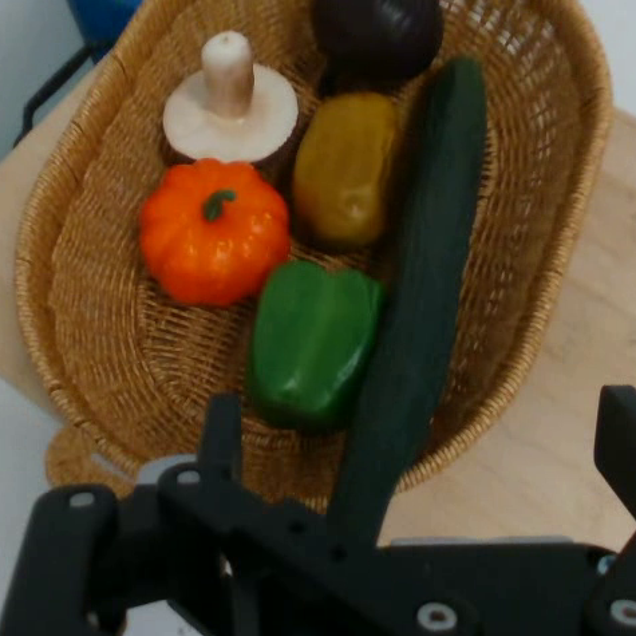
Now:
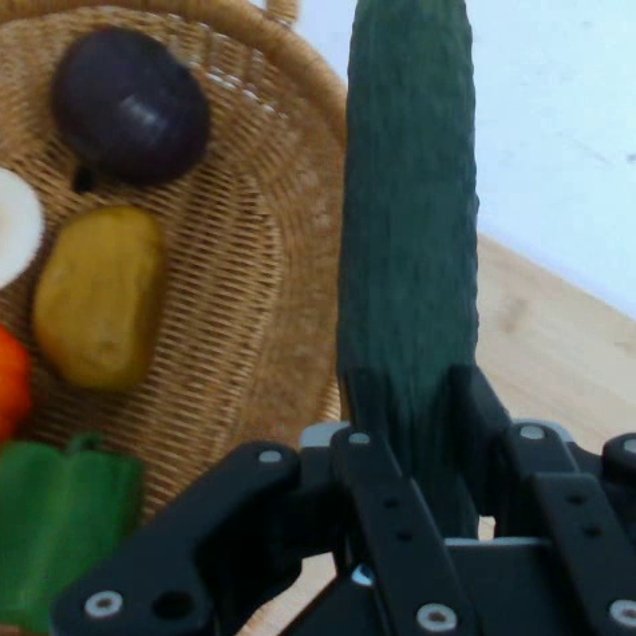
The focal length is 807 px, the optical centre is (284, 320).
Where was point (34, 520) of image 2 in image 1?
[304, 318]
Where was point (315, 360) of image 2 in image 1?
[534, 228]
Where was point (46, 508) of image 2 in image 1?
[314, 309]
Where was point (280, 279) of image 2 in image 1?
[497, 172]
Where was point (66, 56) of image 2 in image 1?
out of view
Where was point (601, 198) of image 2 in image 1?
out of view
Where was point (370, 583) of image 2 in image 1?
on the gripper
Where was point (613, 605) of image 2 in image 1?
on the gripper
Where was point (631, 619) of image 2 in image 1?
on the gripper
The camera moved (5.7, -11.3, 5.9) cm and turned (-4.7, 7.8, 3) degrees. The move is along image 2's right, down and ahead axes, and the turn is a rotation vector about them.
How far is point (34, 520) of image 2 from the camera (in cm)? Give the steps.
Same point in image 1: (304, 318)
Lens distortion: small
Corrected for the turn = (304, 318) rotated by (4.7, -7.8, -3) degrees = (192, 253)
Disparity in y = 253 - 520 = -267 px
Pixels from centre = 253 - 320 = -67 px
Depth = (focal length * move down - pixels from centre * move ahead) / disparity = (807 * (-11.3) - (-67) * 5.9) / (-267) = (-9119.1 - (-395.3)) / (-267) = -8723.8 / (-267) = 32.7 cm
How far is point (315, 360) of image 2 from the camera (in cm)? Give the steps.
Same point in image 1: (534, 228)
Lens distortion: small
Corrected for the turn = (534, 228) rotated by (4.7, -7.8, -3) degrees = (414, 154)
Disparity in y = 154 - 360 = -206 px
Pixels from centre = 154 - 320 = -166 px
Depth = (focal length * move down - pixels from centre * move ahead) / disparity = (807 * (-11.3) - (-166) * 5.9) / (-206) = (-9119.1 - (-979.4)) / (-206) = -8139.7 / (-206) = 39.5 cm
